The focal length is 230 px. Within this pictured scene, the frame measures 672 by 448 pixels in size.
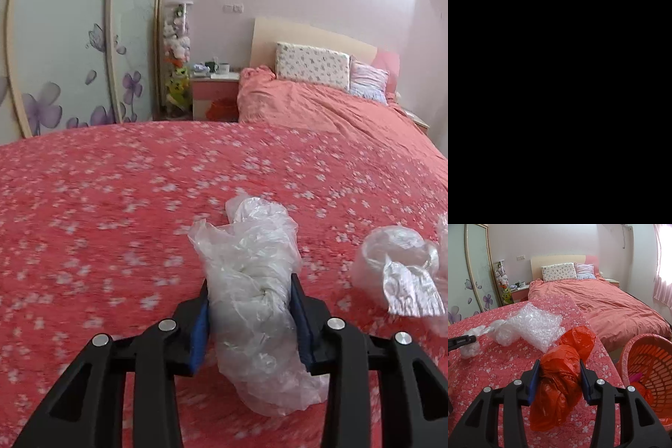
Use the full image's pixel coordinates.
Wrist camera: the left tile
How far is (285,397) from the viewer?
8.5 cm

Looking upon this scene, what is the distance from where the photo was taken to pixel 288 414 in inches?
3.56

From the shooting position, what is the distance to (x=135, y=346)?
0.231 ft

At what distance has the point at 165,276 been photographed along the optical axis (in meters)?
0.151

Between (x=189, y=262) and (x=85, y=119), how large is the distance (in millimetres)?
1334

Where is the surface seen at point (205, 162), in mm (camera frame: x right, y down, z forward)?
(-21, -66, 243)

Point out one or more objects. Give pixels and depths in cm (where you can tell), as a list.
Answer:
- red floral cover (67,242): 16.5 cm
- crumpled clear plastic bag (253,249)

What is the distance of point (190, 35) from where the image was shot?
1.556m

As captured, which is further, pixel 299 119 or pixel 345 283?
pixel 299 119

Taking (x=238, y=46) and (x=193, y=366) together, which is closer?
(x=193, y=366)

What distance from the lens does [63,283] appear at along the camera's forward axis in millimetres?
140

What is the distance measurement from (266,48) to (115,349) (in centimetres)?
216.3

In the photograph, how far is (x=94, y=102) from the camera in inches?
42.62

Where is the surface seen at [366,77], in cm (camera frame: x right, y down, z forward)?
(123.2, -134.2, 146.2)

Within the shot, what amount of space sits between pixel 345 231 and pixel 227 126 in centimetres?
22.2

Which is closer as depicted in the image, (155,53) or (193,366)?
(193,366)

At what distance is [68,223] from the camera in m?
0.179

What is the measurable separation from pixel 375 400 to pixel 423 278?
85mm
